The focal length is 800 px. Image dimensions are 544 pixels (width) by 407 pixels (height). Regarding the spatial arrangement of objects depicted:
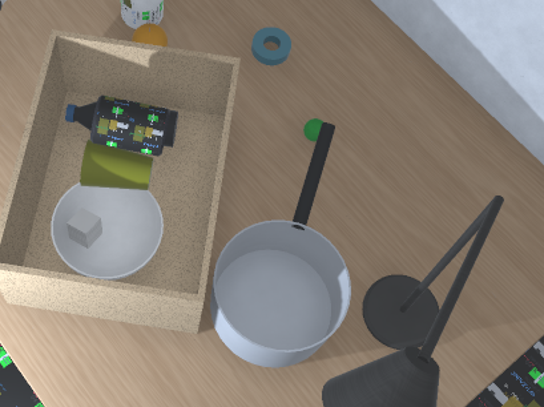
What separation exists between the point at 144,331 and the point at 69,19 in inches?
23.76

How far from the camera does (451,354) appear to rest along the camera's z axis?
1.278m

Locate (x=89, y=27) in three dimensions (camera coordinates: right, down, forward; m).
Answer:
(-0.333, -0.323, 1.433)

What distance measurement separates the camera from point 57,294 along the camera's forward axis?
3.712 feet

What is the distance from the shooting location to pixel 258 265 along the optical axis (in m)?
1.289

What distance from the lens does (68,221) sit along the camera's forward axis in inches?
47.88

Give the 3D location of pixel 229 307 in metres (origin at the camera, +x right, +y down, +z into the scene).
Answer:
(-0.067, 0.164, 1.253)

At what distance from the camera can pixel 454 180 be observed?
1.405m

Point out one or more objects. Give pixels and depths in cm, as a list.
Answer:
- can (129,125): 115.7 cm
- bowl (119,236): 127.2 cm

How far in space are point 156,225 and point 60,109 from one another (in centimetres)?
28.0

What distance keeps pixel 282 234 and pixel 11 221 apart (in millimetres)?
412

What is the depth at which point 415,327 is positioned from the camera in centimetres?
126.9

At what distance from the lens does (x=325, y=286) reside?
4.232 feet

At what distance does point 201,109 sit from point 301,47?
0.234 m

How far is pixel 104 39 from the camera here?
4.026 feet
